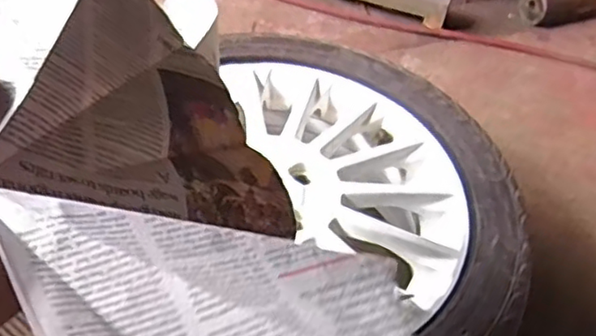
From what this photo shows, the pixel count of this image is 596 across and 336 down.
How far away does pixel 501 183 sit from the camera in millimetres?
730

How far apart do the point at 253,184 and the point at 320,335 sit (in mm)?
148

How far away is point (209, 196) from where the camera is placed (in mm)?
380

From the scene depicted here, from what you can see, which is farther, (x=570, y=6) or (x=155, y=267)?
(x=570, y=6)

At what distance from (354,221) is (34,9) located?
0.425 metres

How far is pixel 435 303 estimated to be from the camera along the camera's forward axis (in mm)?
618

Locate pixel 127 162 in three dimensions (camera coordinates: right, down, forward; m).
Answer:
(-0.096, -0.003, 0.349)

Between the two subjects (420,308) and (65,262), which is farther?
(420,308)

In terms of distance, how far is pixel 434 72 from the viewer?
1.220 meters

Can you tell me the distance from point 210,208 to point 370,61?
546 millimetres

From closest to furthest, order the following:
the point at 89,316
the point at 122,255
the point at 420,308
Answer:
1. the point at 89,316
2. the point at 122,255
3. the point at 420,308

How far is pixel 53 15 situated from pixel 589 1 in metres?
1.318

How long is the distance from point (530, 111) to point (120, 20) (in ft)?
3.073

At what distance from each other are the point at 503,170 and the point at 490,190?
0.127 feet

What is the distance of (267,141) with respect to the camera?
769 millimetres

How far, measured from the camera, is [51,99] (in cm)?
32.0

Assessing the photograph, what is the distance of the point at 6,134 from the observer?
0.942 ft

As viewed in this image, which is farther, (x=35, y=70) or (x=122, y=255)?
(x=35, y=70)

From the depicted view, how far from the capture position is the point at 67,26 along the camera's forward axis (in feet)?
1.143

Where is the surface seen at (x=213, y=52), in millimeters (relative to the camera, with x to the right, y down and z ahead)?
(-67, -91, 496)

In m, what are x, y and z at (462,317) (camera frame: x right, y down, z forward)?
(0.155, 0.142, 0.601)

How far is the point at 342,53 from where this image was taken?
0.878 metres

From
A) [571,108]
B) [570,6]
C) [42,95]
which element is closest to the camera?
[42,95]
